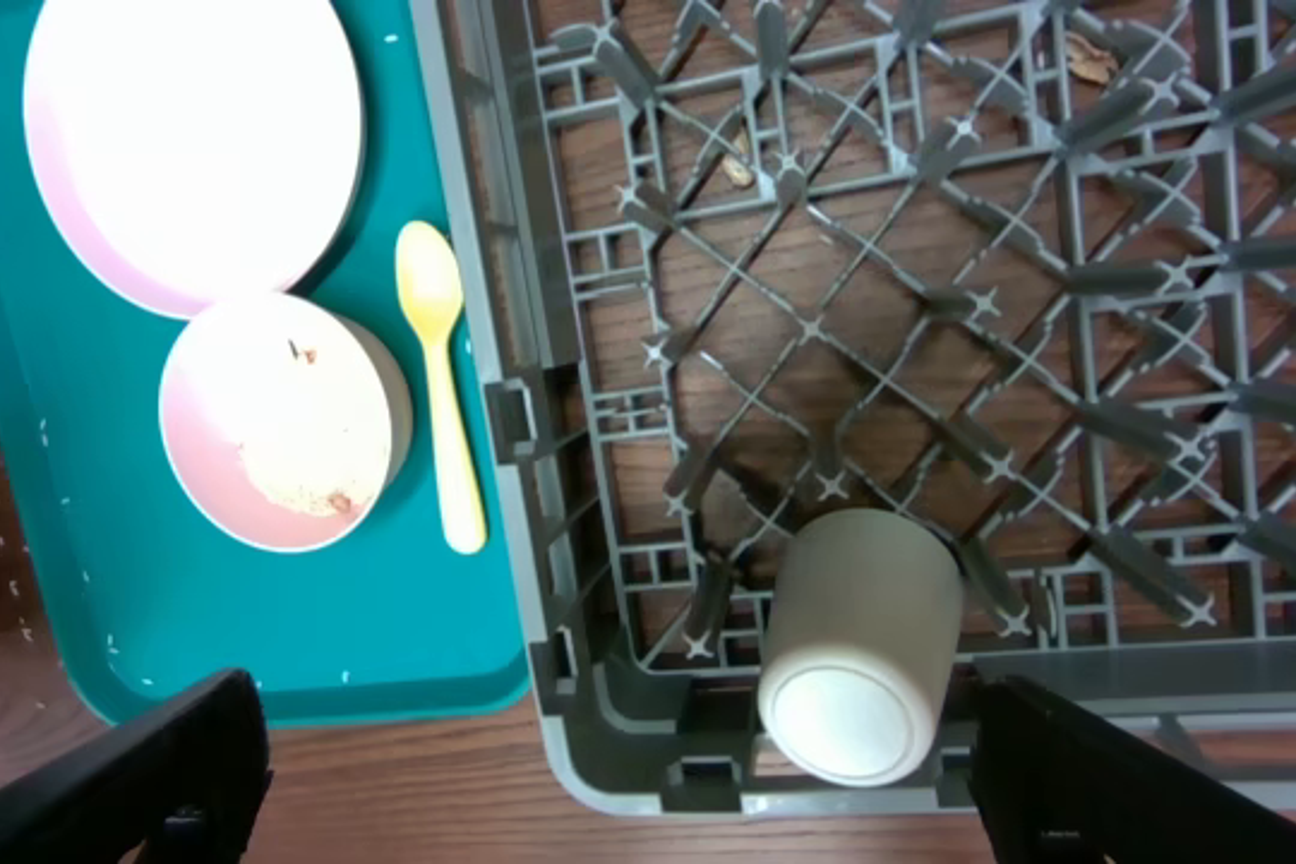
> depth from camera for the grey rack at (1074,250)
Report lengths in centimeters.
29.8 centimeters
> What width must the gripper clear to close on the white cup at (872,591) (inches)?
2.4 inches
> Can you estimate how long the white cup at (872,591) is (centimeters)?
10.4 centimeters
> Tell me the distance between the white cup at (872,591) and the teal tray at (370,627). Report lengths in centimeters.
26.9 centimeters
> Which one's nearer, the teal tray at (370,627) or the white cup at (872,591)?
the white cup
